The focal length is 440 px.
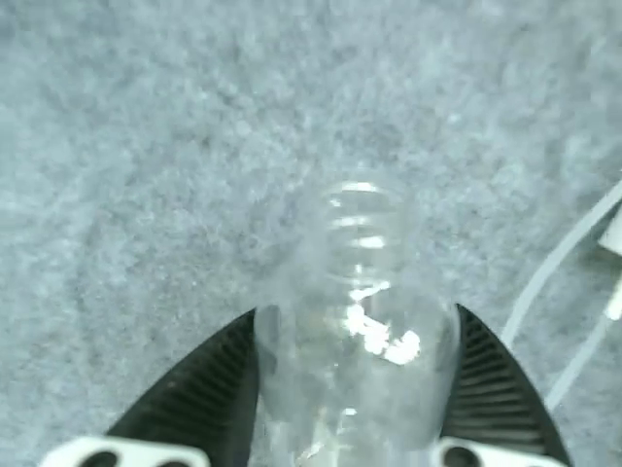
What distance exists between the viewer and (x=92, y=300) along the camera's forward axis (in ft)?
0.447

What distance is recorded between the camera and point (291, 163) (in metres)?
0.121

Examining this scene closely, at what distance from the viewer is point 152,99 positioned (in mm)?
115

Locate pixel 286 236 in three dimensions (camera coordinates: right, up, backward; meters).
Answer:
(-0.011, -0.001, -0.128)

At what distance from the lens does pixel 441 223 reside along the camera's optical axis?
126mm

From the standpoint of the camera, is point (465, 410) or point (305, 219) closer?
point (465, 410)

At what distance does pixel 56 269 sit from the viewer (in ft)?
0.434

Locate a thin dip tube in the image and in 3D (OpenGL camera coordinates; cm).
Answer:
(546, 270), at (6.7, -1.1, -13.1)

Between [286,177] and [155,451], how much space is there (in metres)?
0.074

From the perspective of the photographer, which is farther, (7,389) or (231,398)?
(7,389)

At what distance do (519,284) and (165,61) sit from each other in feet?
0.386

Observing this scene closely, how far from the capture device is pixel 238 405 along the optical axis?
3.60 inches

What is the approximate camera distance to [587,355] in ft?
0.465

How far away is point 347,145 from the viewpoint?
11.9cm

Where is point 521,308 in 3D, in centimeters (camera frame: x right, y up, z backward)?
(6.1, -2.3, -13.6)

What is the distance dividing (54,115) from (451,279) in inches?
4.73

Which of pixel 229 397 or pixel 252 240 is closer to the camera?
pixel 229 397

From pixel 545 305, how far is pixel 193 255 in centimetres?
10.9
